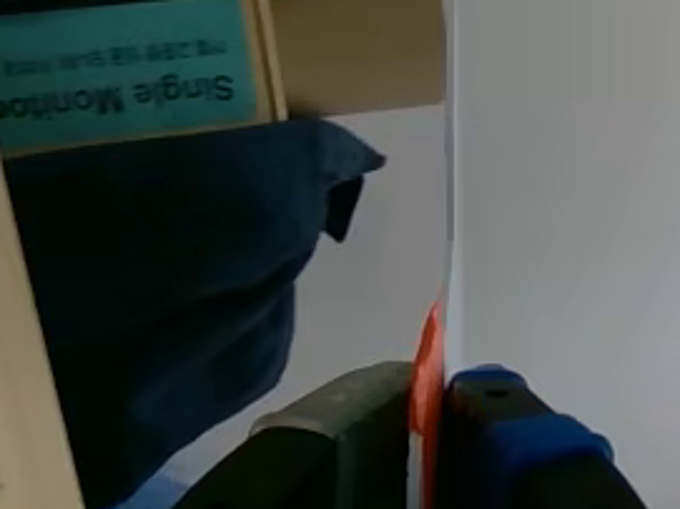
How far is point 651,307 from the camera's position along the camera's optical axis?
5.119ft

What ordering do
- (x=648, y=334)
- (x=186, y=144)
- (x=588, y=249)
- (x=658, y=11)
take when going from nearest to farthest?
(x=186, y=144), (x=658, y=11), (x=588, y=249), (x=648, y=334)

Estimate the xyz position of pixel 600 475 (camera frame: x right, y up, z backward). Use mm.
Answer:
(26, -22, -94)

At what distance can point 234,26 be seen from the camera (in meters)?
0.55

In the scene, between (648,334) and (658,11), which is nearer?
(658,11)

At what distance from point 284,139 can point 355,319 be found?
1044mm

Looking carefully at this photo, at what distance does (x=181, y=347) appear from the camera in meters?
0.59

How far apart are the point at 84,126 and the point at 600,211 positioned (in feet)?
3.10

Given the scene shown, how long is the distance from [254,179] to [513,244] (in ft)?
3.05

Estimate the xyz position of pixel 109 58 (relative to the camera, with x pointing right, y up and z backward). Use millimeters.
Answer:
(-115, 98, -550)

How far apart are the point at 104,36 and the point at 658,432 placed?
1651 mm

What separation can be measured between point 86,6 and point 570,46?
2.313 feet

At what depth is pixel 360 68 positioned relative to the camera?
586 millimetres

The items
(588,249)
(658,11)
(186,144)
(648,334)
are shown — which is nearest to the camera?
(186,144)

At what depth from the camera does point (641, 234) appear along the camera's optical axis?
4.602 feet

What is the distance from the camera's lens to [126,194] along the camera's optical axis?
1.741 feet

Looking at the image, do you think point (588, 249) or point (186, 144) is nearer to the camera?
point (186, 144)

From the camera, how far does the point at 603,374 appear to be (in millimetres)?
1735

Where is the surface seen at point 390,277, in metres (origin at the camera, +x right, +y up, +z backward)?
(0.077, -0.034, -1.485)

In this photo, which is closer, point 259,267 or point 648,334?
point 259,267

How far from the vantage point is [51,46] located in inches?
21.51

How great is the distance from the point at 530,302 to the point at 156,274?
107.9 centimetres

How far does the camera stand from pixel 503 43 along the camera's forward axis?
3.688 ft
